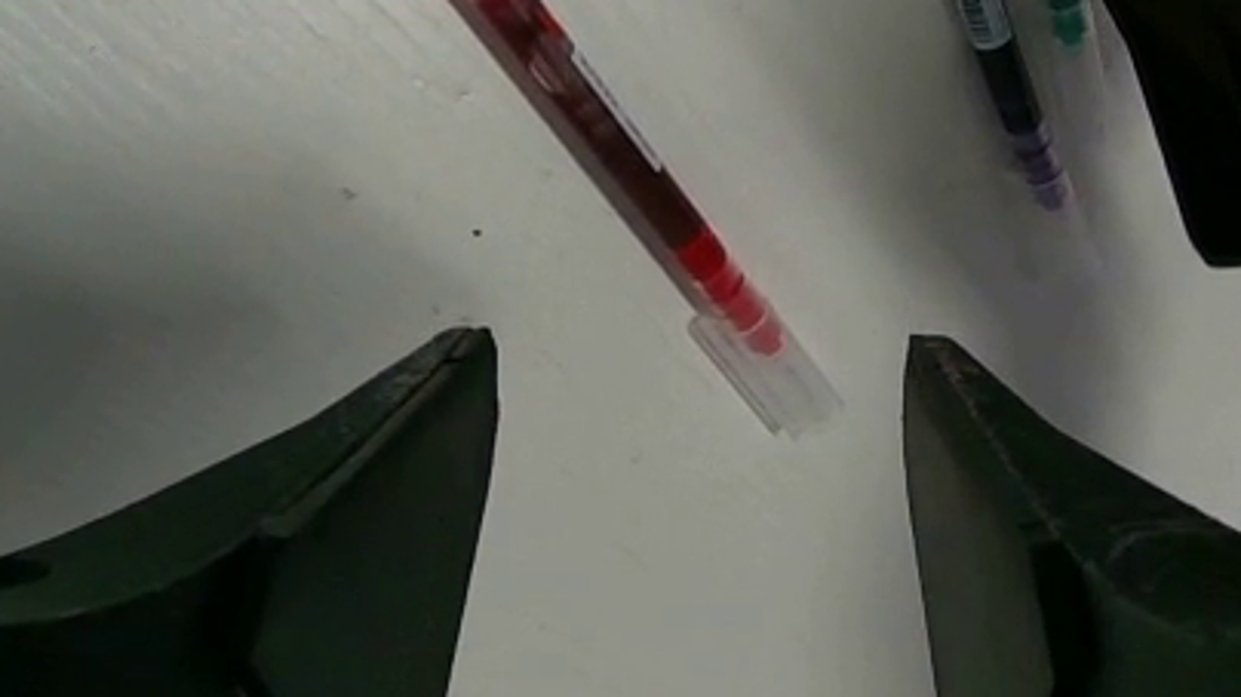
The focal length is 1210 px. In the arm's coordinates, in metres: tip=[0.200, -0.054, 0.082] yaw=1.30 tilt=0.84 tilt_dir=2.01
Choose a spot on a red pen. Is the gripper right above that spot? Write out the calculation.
Red pen: at (744, 336)
Going straight down, the gripper lands at: (425, 199)
Gap right in the image ≈ 0.062 m
Gap up in the image ≈ -0.042 m
Image right, in the arm's axes = (cos(yaw), sin(yaw)) = (cos(1.30), sin(1.30)) = (0.267, 0.964)
Image up, in the arm's axes = (-sin(yaw), cos(yaw)) = (-0.964, 0.267)
Move = gap right × image right + gap up × image up = 0.062 × (0.267, 0.964) + (-0.042) × (-0.964, 0.267) = (0.057, 0.049) m
Target = tip + move = (0.200, -0.054) + (0.057, 0.049) = (0.257, -0.005) m
Distance to move = √(0.057² + 0.049²) = 0.075 m
Lined up (within 0.02 m)? 0.075 ≥ 0.02, so no
